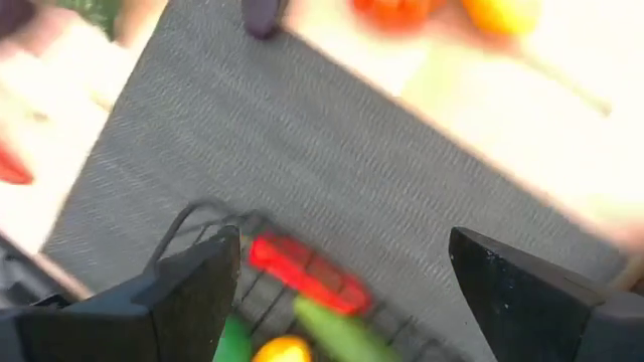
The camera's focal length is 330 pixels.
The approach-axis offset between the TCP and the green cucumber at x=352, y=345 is 13 cm.
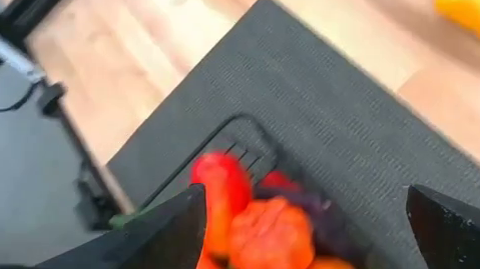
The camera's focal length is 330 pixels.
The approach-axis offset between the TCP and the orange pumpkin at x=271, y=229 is 13 cm.
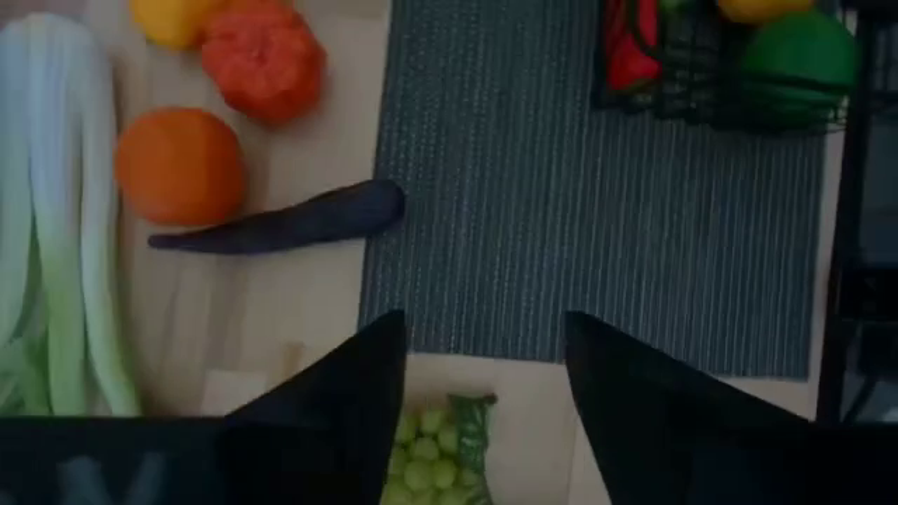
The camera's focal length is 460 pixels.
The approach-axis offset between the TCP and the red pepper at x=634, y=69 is 25 cm.
